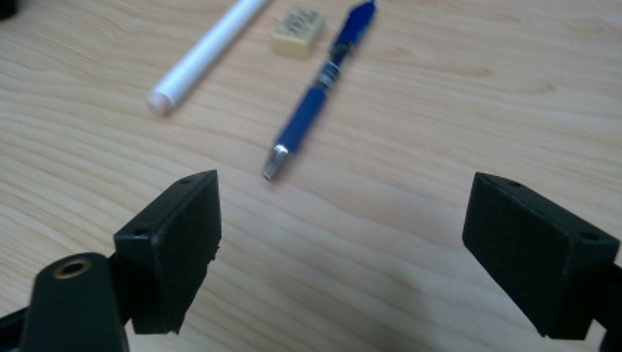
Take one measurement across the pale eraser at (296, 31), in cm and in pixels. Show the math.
Actual size: about 2.4 cm
Edges: (279, 23), (315, 40)
Size in pixels = sqrt((315 - 279)^2 + (40 - 23)^2) = 40 px
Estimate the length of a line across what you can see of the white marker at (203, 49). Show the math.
Actual size: about 1.4 cm
Edges: (196, 43), (215, 60)
Size in pixels = sqrt((215 - 196)^2 + (60 - 43)^2) = 25 px
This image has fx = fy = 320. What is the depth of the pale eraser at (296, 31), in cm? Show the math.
Distance = focal length * actual size / size in pixels = 320 * 2.4 / 40 = 19.2 cm
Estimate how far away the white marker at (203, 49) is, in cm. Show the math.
Distance = focal length * actual size / size in pixels = 320 * 1.4 / 25 = 17.9 cm
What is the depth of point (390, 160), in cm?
15.1
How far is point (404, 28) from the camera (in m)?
0.204
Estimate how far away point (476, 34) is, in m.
0.200
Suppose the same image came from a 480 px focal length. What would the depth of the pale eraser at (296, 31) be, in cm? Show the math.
Distance = focal length * actual size / size in pixels = 480 * 2.4 / 40 = 28.8 cm
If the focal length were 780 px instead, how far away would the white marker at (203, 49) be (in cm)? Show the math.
Distance = focal length * actual size / size in pixels = 780 * 1.4 / 25 = 43.7 cm
